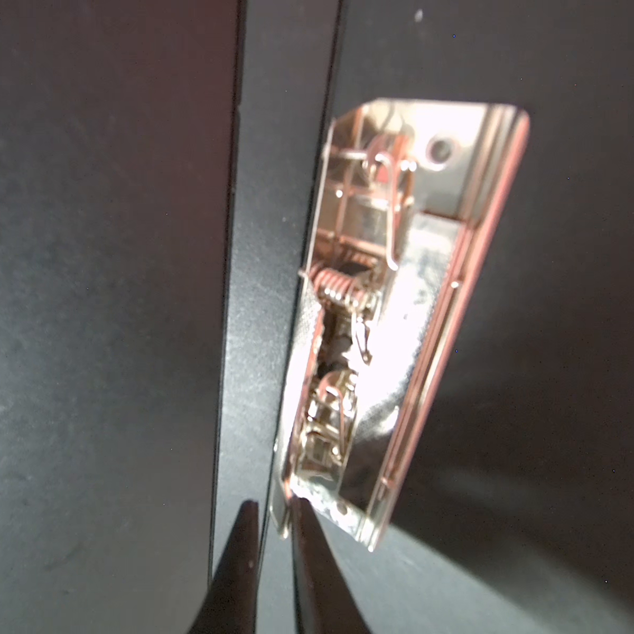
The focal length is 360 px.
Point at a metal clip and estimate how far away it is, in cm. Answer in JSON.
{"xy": [418, 161], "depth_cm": 7.1}
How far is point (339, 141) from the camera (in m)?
0.082
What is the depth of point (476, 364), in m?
0.075
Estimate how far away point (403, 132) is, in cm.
7.1
